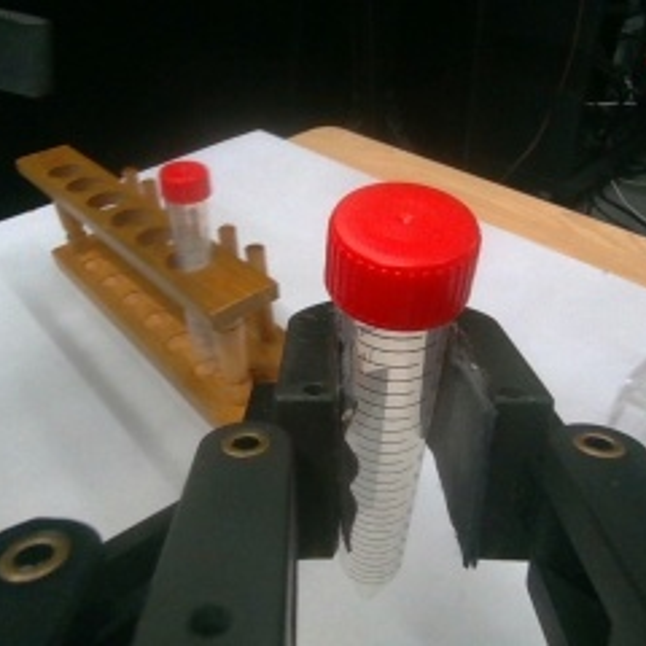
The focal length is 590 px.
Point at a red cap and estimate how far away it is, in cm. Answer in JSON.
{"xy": [405, 235], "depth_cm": 6.5}
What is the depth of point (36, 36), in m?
0.196
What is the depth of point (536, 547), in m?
0.076
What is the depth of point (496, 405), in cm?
7.1
